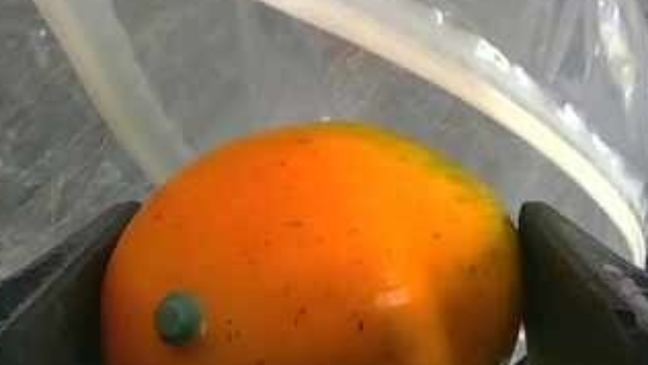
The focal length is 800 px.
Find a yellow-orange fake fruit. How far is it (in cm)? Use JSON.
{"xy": [314, 292], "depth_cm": 10.4}
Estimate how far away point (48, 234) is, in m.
0.22
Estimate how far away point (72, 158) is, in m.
0.22
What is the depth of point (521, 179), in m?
0.32
